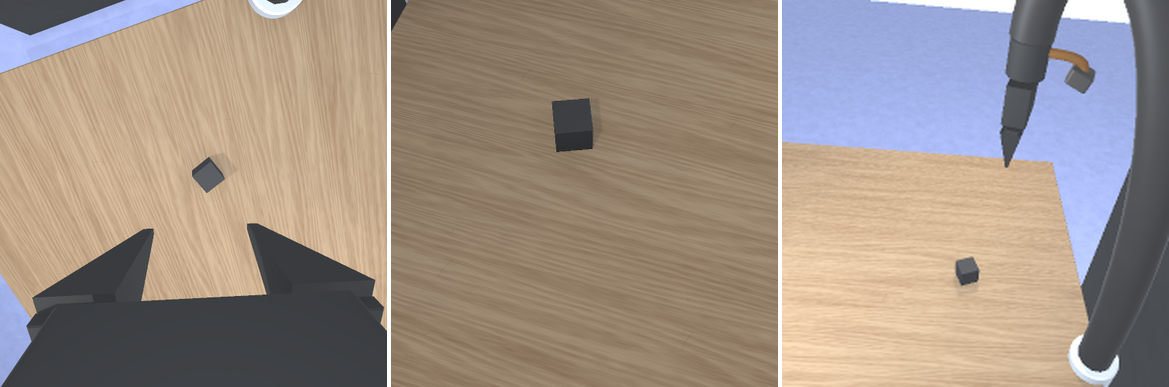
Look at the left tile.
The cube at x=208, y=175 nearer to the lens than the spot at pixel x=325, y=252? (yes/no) yes
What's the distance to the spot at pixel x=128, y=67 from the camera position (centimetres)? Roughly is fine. 42 centimetres
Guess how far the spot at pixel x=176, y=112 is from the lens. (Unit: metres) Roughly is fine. 0.45 metres
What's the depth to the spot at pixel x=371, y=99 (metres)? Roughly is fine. 0.44 metres
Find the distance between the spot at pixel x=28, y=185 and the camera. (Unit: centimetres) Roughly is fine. 49 centimetres
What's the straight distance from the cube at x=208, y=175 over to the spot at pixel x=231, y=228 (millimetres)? 138 millimetres
